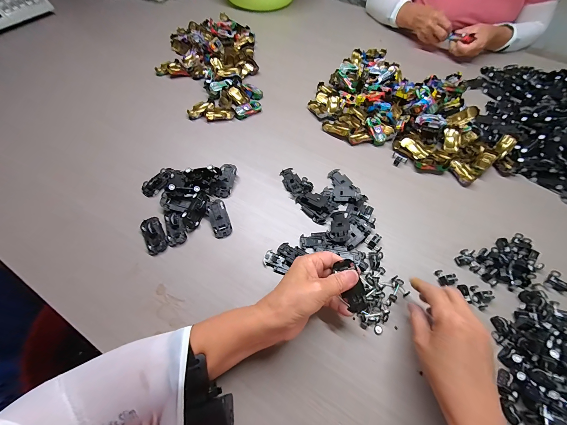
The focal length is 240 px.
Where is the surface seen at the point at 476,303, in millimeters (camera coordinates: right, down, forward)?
(281, 132, 354)

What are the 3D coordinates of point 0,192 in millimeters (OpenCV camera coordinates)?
(-1032, -72, 887)

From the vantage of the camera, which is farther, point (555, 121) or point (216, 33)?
point (216, 33)

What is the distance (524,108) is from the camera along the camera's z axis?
590 millimetres

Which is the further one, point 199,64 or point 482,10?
point 482,10

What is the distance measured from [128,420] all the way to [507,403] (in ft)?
1.381

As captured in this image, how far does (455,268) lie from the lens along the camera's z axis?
379mm

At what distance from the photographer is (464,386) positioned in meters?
0.232

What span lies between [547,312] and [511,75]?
0.619 meters

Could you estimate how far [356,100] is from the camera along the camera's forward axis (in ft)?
1.837

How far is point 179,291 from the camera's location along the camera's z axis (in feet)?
1.168

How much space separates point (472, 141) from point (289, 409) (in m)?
0.606

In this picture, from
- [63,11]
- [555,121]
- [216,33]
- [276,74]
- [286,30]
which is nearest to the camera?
[555,121]

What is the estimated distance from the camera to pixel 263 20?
104.3cm

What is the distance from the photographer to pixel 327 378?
1.035 feet

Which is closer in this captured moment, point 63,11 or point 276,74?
point 63,11

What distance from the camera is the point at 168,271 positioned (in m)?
0.369

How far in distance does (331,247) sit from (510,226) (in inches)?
13.16

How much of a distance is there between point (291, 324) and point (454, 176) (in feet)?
1.419

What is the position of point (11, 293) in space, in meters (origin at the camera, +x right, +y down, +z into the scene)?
(-1.088, 0.324, 0.976)

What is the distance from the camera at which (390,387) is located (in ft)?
1.000

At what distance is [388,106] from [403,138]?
0.091 meters

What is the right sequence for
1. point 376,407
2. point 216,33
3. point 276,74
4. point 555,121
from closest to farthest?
point 376,407, point 555,121, point 216,33, point 276,74
